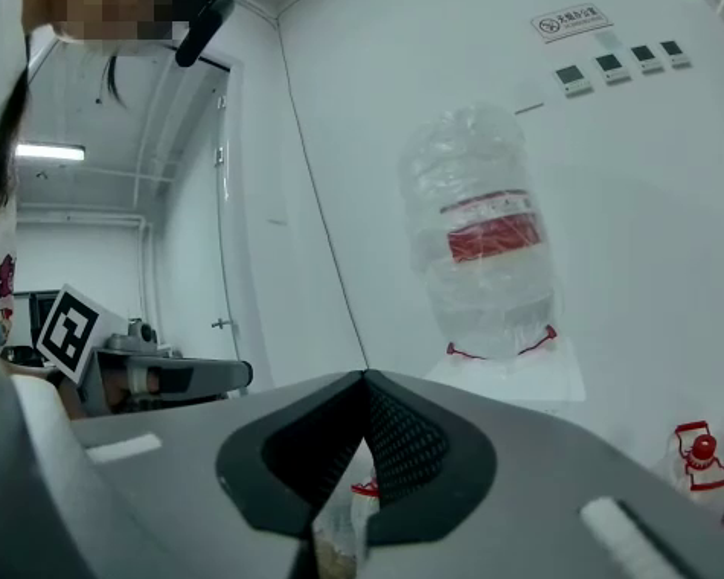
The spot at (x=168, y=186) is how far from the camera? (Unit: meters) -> 2.838 meters
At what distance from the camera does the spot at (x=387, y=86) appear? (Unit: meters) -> 0.633 meters
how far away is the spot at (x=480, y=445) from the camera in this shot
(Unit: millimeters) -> 55 millimeters
